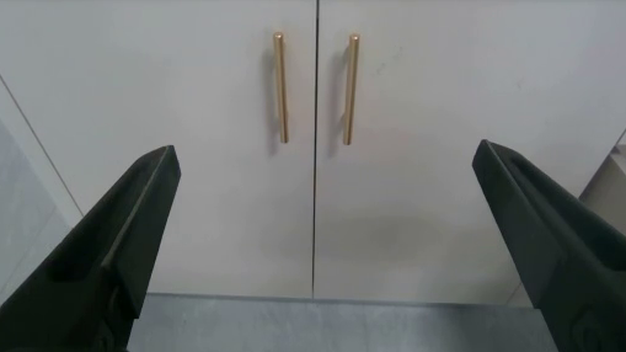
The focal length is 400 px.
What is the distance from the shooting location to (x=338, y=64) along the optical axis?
0.450 m

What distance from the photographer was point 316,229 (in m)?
0.664

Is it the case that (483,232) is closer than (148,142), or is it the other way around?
(148,142)

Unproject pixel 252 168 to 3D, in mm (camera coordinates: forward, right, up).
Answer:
(565, -87, 11)

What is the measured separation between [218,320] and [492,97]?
72.3cm

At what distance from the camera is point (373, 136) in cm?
52.5

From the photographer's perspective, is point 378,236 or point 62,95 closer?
point 62,95

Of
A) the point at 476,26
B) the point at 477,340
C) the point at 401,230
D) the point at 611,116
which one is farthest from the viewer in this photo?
the point at 477,340

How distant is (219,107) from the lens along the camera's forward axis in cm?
49.2

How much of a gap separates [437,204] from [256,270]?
349mm

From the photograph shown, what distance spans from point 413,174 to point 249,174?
235mm

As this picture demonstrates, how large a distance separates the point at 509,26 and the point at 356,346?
27.55 inches

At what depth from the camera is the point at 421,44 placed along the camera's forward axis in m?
0.434

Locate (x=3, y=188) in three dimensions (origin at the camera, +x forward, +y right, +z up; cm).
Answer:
(53.6, -43.2, -1.8)

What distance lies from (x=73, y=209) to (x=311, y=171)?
41.1cm

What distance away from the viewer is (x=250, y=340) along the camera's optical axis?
868 mm

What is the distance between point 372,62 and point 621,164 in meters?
0.405

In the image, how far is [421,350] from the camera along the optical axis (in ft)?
2.865

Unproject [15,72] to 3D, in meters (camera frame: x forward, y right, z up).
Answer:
(0.461, -0.356, 0.124)

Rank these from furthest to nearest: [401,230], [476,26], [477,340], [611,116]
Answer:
[477,340] → [401,230] → [611,116] → [476,26]

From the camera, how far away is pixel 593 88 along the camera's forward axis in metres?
0.479

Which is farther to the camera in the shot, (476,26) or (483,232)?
(483,232)

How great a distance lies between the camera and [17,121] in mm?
523
